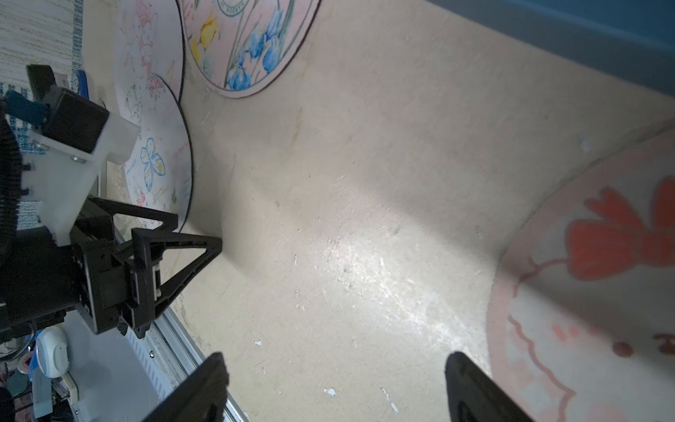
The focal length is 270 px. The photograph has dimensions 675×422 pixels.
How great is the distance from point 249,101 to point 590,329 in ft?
0.83

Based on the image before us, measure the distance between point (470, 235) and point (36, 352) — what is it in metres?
0.96

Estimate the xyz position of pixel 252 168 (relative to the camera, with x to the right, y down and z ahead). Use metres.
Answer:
(-0.073, -0.034, 0.231)

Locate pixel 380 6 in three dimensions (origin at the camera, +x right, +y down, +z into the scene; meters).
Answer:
(0.025, -0.111, 0.160)

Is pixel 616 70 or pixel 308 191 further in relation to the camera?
pixel 308 191

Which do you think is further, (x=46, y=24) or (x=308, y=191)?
(x=46, y=24)

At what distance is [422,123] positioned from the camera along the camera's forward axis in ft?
0.49

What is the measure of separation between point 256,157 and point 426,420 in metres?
0.21

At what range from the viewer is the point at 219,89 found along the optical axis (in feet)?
0.81

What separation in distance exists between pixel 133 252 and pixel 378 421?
0.691ft

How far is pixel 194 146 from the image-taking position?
0.28 m

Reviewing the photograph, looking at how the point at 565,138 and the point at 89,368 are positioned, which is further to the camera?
the point at 89,368

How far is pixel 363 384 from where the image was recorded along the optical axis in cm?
18.4

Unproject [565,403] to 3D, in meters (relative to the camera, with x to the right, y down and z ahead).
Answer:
(0.106, 0.084, 0.123)

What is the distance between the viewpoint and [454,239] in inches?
5.72

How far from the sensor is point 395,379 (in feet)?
0.56

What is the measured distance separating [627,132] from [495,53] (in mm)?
62

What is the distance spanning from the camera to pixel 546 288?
0.12 m

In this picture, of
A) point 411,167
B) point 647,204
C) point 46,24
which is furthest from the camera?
point 46,24

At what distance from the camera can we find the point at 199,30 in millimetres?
258

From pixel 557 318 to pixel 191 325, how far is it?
34.1 centimetres

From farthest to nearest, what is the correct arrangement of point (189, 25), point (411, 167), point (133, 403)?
point (133, 403), point (189, 25), point (411, 167)

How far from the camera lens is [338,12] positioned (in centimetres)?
17.6
